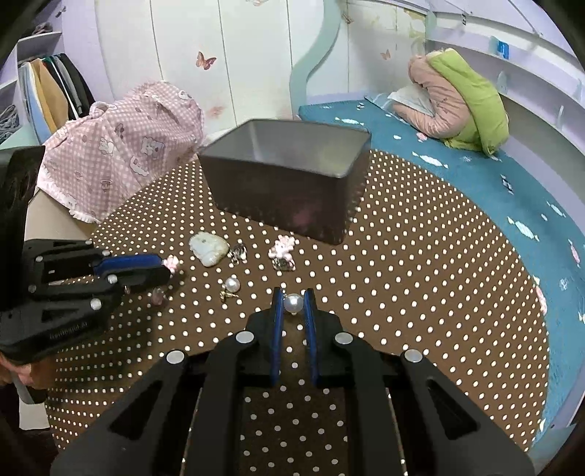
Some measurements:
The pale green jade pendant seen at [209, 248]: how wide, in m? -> 0.029 metres
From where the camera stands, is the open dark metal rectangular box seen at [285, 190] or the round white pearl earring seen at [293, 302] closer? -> The round white pearl earring
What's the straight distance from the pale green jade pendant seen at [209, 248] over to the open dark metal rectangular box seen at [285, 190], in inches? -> 3.3 inches
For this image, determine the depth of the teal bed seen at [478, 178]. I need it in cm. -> 70.6 centimetres
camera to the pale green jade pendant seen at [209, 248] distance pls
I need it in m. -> 0.192 metres
